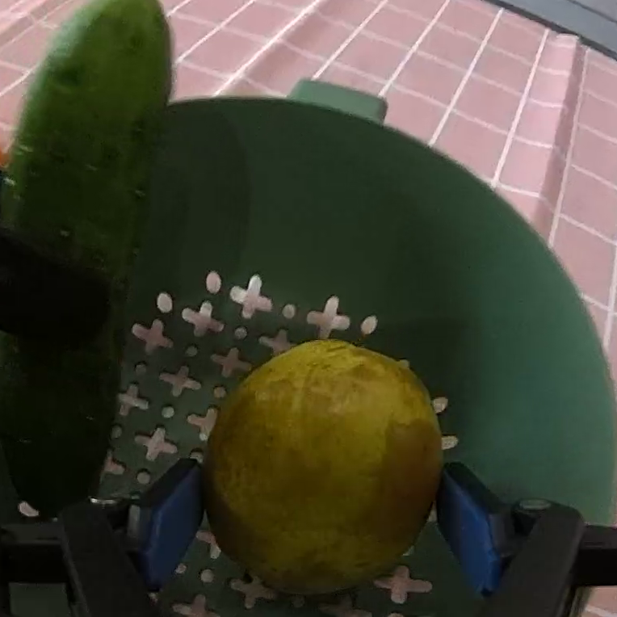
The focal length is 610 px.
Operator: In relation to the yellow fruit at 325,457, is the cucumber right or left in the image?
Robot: left
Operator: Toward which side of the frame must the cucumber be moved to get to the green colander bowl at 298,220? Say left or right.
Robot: right
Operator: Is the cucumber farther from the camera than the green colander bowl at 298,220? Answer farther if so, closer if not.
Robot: closer
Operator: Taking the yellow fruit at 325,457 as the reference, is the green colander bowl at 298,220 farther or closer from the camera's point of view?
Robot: farther
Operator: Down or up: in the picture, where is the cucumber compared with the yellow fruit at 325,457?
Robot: up
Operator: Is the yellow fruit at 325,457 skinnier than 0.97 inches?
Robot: no
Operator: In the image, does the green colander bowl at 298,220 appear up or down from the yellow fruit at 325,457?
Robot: up
